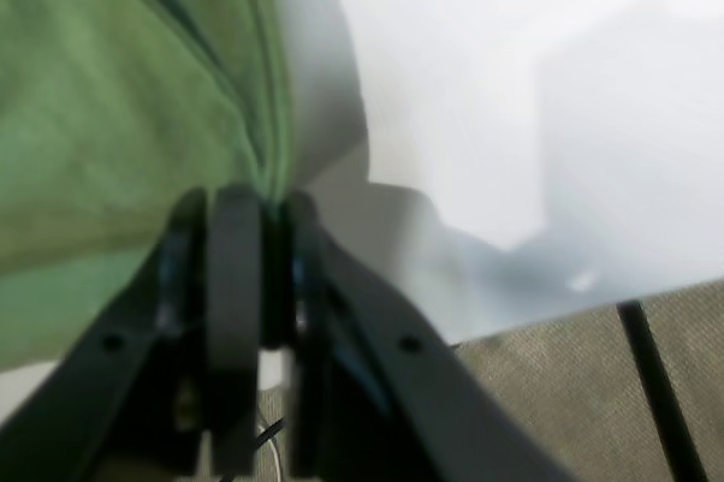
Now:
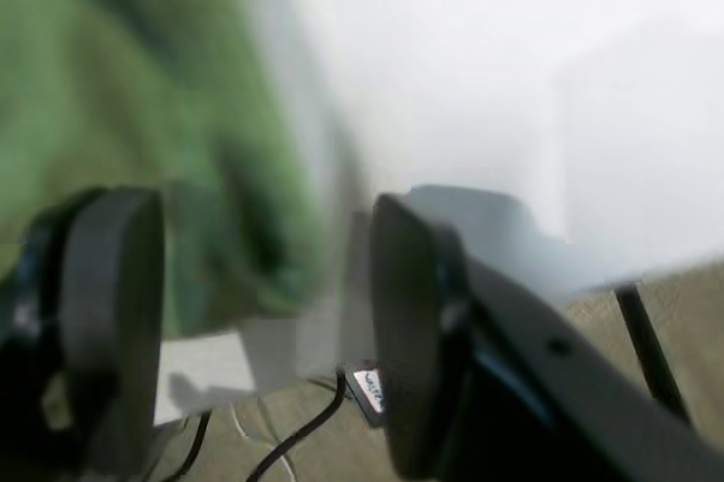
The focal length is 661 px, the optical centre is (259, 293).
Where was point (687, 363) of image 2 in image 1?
[673, 354]
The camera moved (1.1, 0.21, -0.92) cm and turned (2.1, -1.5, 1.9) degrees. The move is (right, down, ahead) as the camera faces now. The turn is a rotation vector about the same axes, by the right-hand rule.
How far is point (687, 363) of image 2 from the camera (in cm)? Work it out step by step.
Same point in image 1: (673, 354)
Lens distortion: small
With the camera's turn undone = (673, 354) rotated by (-2.1, 1.5, -1.9) degrees = (701, 365)
Parallax in x = 701 − 687 = 14 px
Pixels from centre = 701 − 259 = 442 px
Depth = (focal length × move right − pixels from centre × move ahead) ÷ parallax = (661 × 1.1 − 442 × (-0.92)) ÷ 14 = (727.1 − (-406.64)) ÷ 14 = 1133.74 ÷ 14 = 81.0 cm
